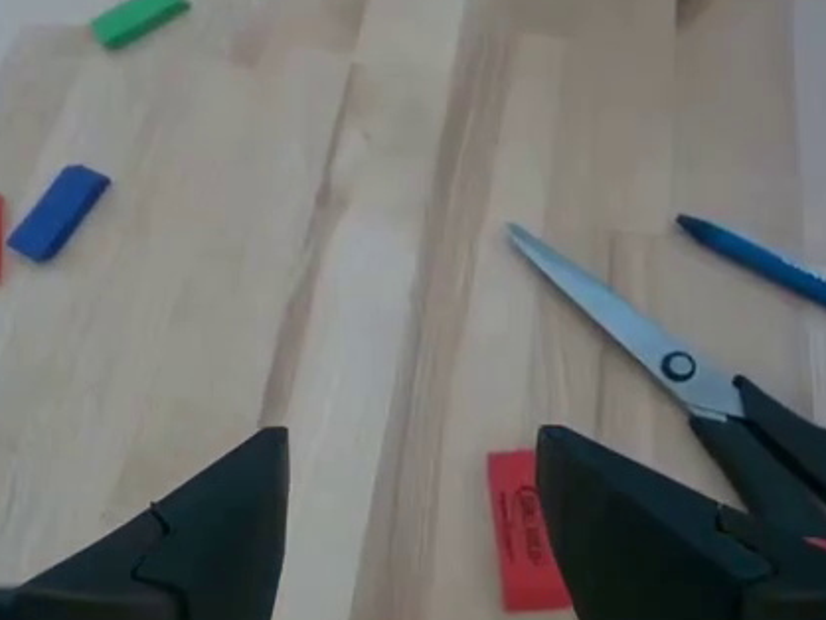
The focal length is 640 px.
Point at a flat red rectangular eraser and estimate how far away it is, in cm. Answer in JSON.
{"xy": [518, 530], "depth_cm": 20.6}
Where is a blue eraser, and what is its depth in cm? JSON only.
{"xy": [60, 210], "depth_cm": 28.2}
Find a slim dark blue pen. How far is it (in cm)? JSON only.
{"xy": [807, 283], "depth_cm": 22.5}
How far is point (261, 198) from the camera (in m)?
0.28
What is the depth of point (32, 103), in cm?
31.8
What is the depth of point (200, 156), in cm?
29.0
